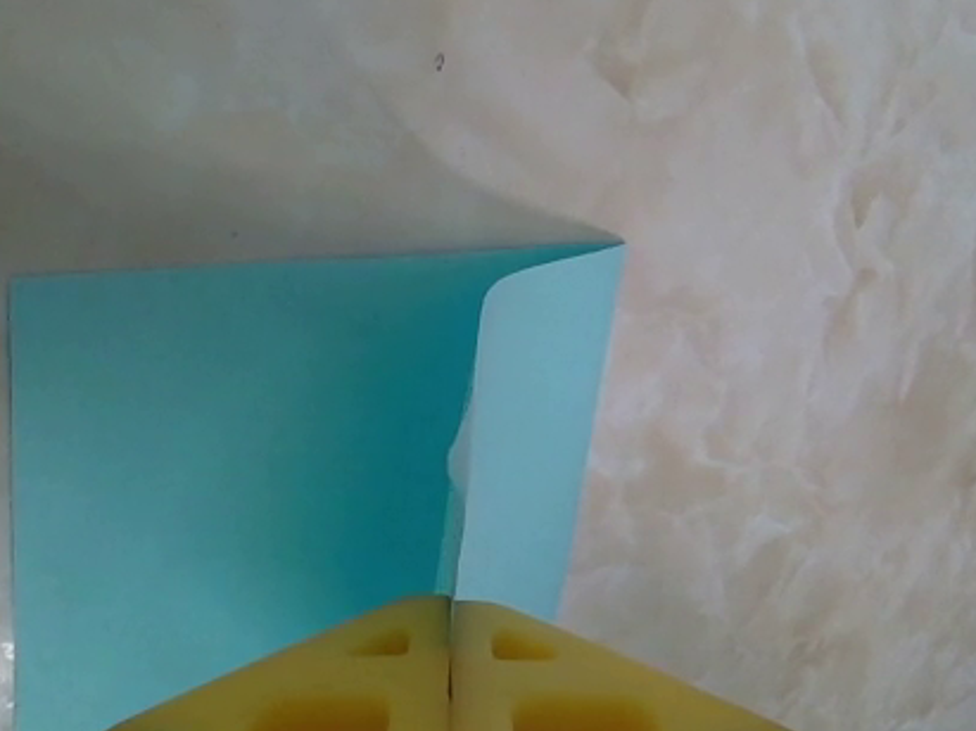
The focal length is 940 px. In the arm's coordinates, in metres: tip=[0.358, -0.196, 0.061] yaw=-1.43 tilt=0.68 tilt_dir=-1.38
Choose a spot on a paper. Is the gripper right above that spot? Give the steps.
Paper: pixel (248, 442)
Going straight down, the gripper lands at: (239, 455)
Offset right in the image ≈ 0.001 m
Offset up in the image ≈ 0.001 m
Image right, in the arm's axes = (cos(yaw), sin(yaw)) = (cos(-1.43), sin(-1.43)) = (0.140, -0.990)
Image up, in the arm's axes = (-sin(yaw), cos(yaw)) = (0.990, 0.140)
Move = offset right × image right + offset up × image up = 0.001 × (0.140, -0.990) + 0.001 × (0.990, 0.140) = (0.001, -0.001) m
Goal = tip + move = (0.358, -0.196) + (0.001, -0.001) = (0.359, -0.197) m
Distance to move = √(0.001² + (-0.001)²) = 0.001 m
Lined up (within 0.02 m)? 0.001 < 0.02, so yes
